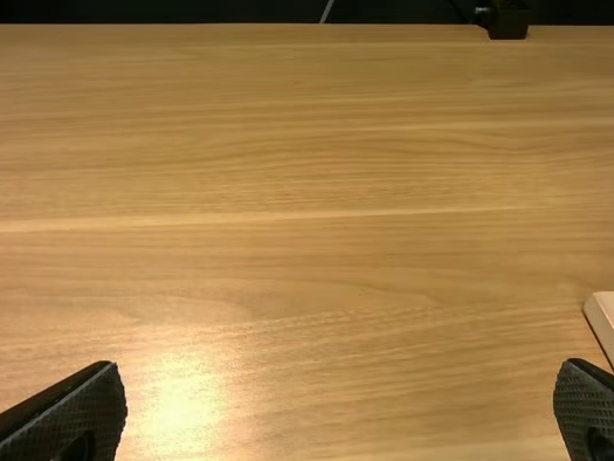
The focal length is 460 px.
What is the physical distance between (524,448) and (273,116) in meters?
0.314

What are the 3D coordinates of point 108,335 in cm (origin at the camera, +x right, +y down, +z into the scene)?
(-10.4, 5.5, 24.5)

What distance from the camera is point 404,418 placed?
210 millimetres

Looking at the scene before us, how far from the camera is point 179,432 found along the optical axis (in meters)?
0.208

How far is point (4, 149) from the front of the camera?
0.369m

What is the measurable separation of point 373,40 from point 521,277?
368 millimetres

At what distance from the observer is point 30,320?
0.253 meters

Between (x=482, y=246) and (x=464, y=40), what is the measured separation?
0.351 metres

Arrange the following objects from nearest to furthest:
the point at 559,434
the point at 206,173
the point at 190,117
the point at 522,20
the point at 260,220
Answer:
the point at 559,434
the point at 260,220
the point at 206,173
the point at 190,117
the point at 522,20

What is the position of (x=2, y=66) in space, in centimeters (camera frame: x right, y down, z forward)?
(-30.6, -16.6, 47.5)

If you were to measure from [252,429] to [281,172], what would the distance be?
193 millimetres

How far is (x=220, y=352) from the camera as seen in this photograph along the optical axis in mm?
237

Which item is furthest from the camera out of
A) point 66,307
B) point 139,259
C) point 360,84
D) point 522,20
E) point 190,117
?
point 522,20

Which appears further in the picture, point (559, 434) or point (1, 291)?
point (1, 291)

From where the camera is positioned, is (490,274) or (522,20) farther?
(522,20)

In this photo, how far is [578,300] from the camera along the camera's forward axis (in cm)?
25.8

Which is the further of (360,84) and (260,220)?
(360,84)

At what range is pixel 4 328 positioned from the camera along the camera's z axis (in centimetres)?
24.9

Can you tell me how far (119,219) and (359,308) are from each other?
17.0 cm

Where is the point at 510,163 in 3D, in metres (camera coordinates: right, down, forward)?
(0.163, -0.054, 0.355)

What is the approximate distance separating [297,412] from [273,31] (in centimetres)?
47.1

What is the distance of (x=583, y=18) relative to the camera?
0.585m

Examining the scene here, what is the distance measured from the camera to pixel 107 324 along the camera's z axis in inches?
9.85
